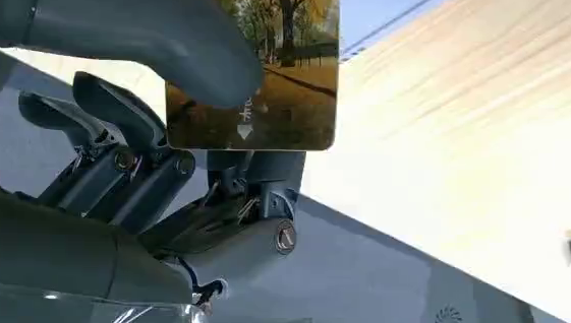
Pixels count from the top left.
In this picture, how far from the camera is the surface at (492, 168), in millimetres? Its depth is about 276 millimetres.
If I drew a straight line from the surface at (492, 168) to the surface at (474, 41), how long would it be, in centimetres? I'd say 10.4 centimetres.
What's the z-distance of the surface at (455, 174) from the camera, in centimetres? Roughly 28.3 centimetres from the viewpoint.
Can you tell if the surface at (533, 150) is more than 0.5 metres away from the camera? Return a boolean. False
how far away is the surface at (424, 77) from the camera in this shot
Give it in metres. Depth: 0.218 metres.
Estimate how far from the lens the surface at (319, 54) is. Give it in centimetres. Close to 11.5 centimetres.
